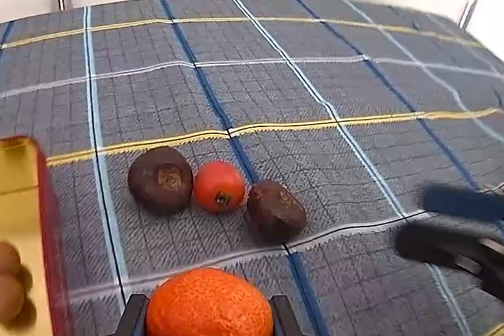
**After flipping this image so left swaps with right, is the dark fruit located at (161, 182) on the left or right?**
Right

**If x were measured leftward from the right edge, which of the dark fruit located at (161, 182) and the image centre would have the higher x, the object or the centre?**
The object

